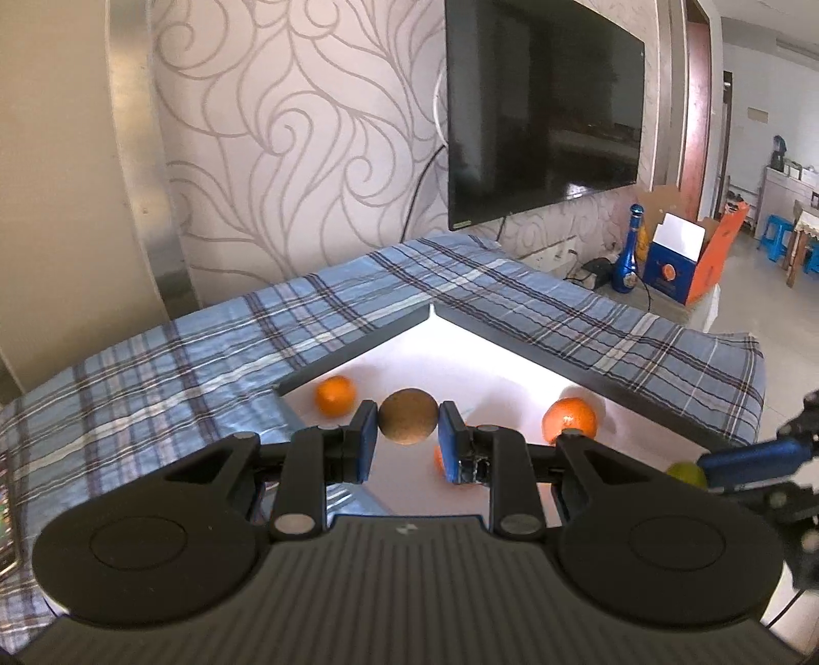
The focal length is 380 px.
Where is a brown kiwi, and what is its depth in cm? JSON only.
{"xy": [407, 416], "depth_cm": 14.5}
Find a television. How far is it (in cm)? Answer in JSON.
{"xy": [543, 108], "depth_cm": 71.5}
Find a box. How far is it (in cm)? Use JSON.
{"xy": [681, 266], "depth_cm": 111.4}
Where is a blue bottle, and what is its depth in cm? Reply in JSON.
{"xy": [630, 253], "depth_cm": 116.1}
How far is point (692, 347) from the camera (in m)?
0.335
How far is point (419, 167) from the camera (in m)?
0.707
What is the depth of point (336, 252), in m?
0.678
